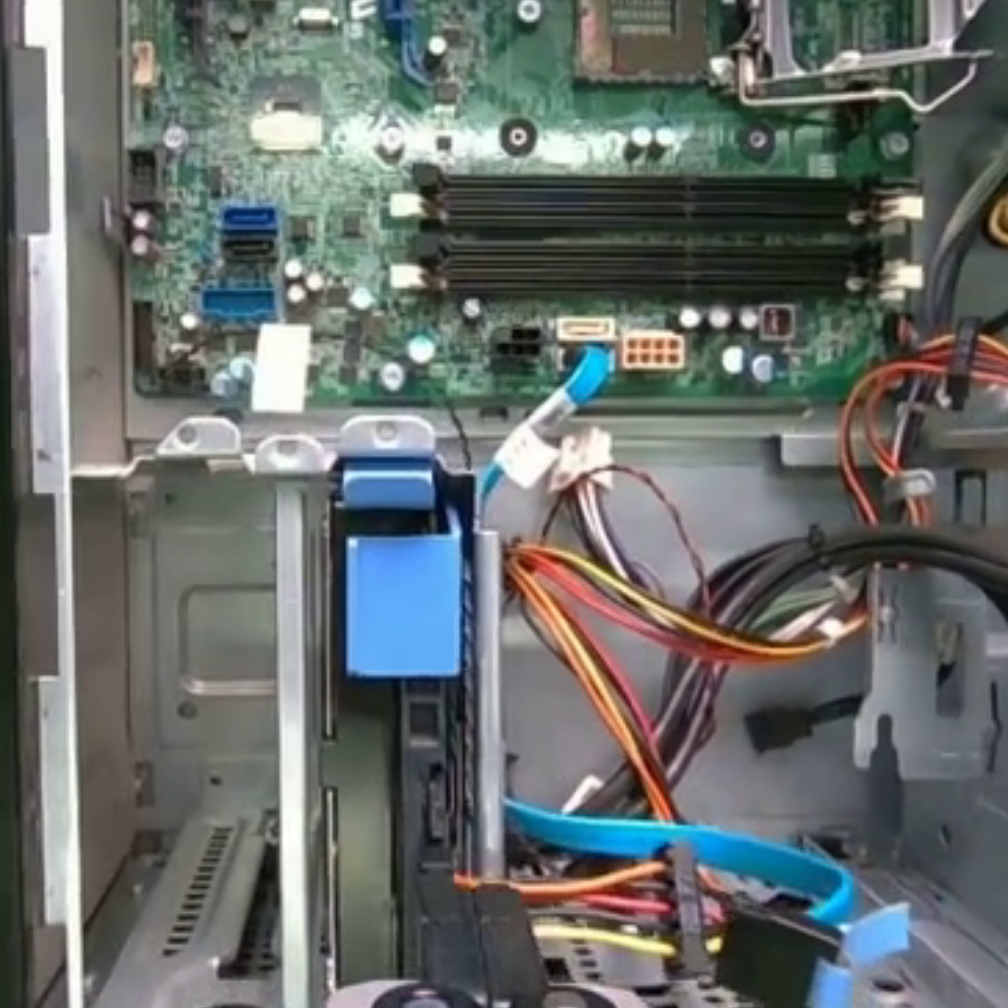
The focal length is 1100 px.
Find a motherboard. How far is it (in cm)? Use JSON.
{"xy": [450, 131], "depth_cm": 33.4}
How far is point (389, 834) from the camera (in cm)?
20.7
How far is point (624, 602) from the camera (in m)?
0.284
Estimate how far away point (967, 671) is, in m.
0.305
